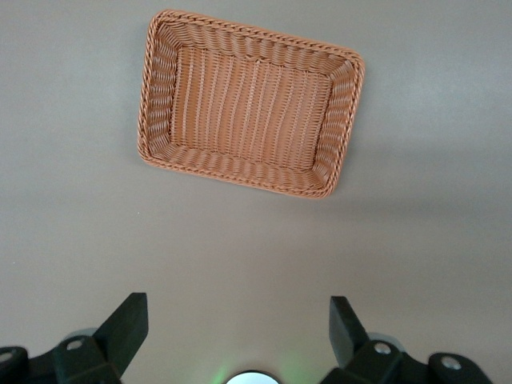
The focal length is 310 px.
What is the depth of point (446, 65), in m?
0.54
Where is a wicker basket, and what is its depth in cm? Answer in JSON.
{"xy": [248, 106], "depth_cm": 55.5}
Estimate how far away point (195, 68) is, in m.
0.54
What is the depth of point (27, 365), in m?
0.10
